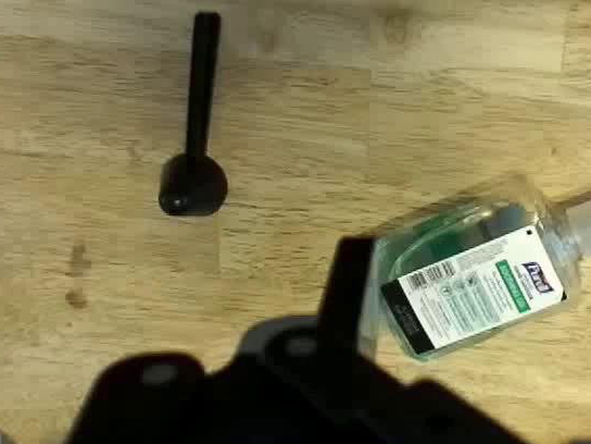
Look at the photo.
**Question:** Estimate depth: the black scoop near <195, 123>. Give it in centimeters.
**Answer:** about 44.2 centimeters

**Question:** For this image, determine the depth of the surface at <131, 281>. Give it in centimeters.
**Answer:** about 50.1 centimeters

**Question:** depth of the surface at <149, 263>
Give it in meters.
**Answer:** about 0.493 meters

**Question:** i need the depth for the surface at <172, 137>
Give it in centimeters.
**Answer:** about 45.8 centimeters

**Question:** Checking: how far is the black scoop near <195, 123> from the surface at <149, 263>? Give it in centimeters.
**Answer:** about 9.7 centimeters

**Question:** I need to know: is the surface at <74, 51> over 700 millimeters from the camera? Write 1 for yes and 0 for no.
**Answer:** 0

